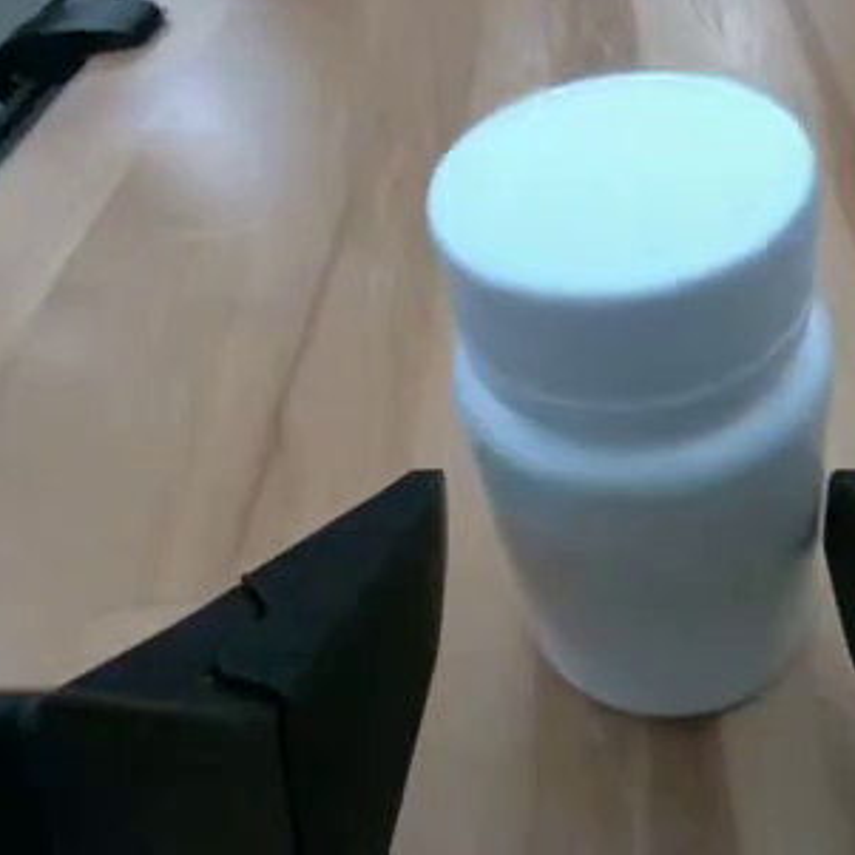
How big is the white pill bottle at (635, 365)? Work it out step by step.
Physical span ≈ 7.6 cm
Opposite edges: (614, 78), (662, 715)
Apparent span = sqrt((662 - 614)^2 + (715 - 78)^2) = 639 px
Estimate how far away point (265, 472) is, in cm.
16.0
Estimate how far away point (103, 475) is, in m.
0.17
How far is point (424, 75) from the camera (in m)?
0.26
